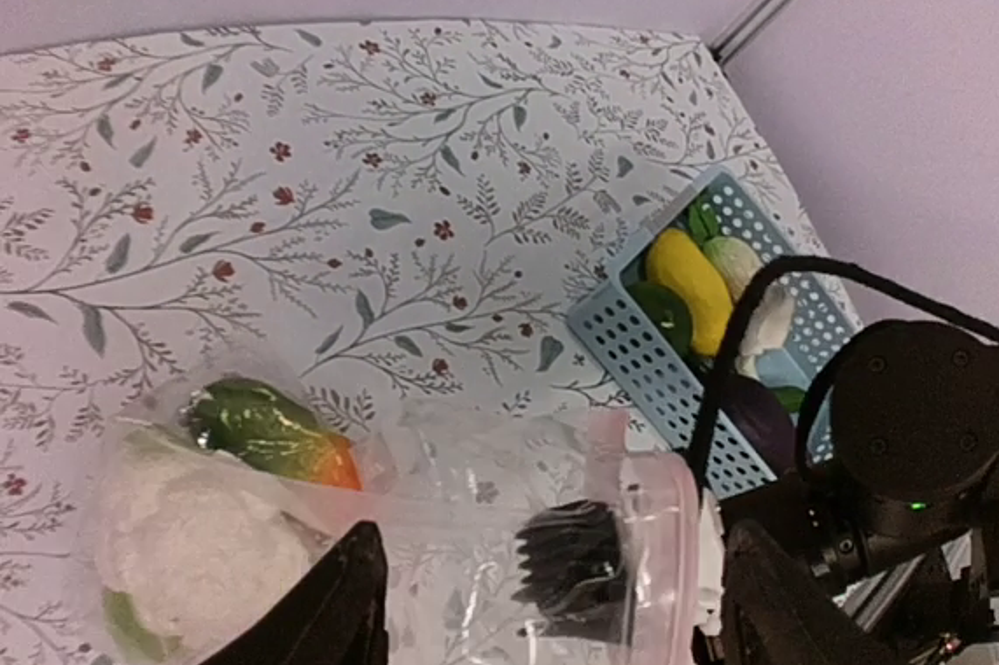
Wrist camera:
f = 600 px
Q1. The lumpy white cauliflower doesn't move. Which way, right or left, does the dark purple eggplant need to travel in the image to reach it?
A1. Left.

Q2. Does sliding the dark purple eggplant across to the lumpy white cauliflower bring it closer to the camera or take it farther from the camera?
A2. Closer.

